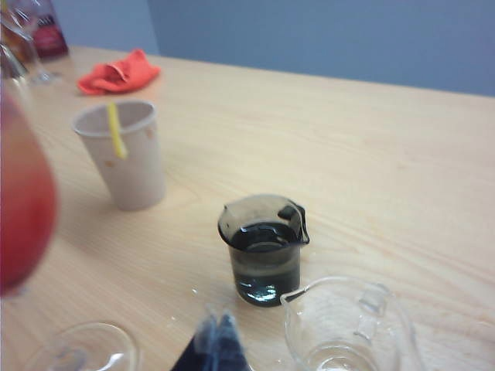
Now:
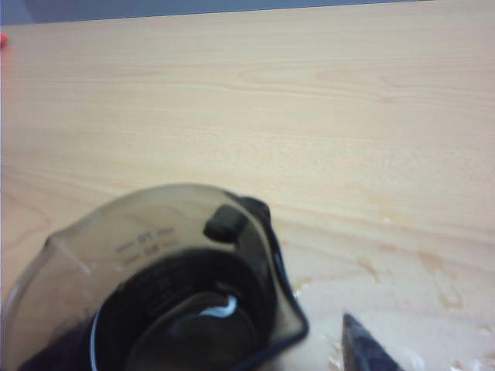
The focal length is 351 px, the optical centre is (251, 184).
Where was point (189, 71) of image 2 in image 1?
[282, 122]
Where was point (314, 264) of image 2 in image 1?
[329, 244]
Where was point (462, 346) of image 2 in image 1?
[384, 286]
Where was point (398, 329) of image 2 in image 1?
[359, 275]
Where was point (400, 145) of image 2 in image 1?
[397, 196]
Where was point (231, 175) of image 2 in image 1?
[297, 193]
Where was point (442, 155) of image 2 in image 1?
[418, 206]
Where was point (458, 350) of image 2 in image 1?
[381, 287]
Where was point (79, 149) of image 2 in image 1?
[213, 162]
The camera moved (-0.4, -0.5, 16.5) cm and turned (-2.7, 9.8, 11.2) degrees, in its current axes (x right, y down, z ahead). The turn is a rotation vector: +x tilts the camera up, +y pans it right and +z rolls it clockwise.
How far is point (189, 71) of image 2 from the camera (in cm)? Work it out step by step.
Match in image 1: (282, 122)
Lens distortion: small
With the camera's turn undone = (282, 122) rotated by (2.7, -9.8, -11.2) degrees = (208, 106)
Disparity in y = 106 - 71 = 35 px
Pixels from centre = 106 - 184 = -78 px
Depth = (focal length × move down - pixels from centre × move ahead) / disparity = (351 × (-0.5) - (-78) × 16.5) / 35 = (-175.5 - (-1287)) / 35 = 1111.5 / 35 = 31.8 cm
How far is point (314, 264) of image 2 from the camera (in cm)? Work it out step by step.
Match in image 1: (329, 244)
Lens distortion: small
With the camera's turn undone = (329, 244) rotated by (2.7, -9.8, -11.2) degrees = (276, 216)
Disparity in y = 216 - 264 = -48 px
Pixels from centre = 216 - 184 = 32 px
Depth = (focal length × move down - pixels from centre × move ahead) / disparity = (351 × (-0.5) - 32 × 16.5) / (-48) = (-175.5 - 528) / (-48) = -703.5 / (-48) = 14.7 cm
